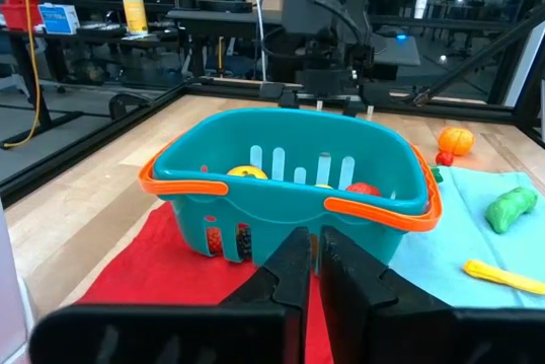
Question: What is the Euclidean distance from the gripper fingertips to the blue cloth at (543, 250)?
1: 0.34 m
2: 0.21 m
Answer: 1

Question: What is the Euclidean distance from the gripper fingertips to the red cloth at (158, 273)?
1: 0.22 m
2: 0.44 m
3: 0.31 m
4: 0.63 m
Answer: 1

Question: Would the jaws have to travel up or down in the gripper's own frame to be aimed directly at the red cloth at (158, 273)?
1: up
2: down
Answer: 2

